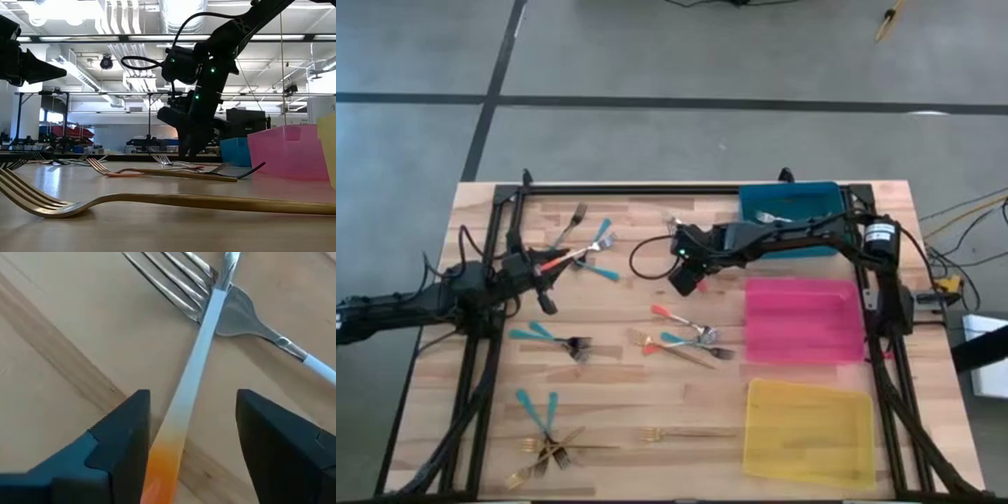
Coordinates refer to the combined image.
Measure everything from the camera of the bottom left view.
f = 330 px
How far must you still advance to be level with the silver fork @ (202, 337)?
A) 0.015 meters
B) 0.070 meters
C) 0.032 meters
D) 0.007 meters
C) 0.032 meters
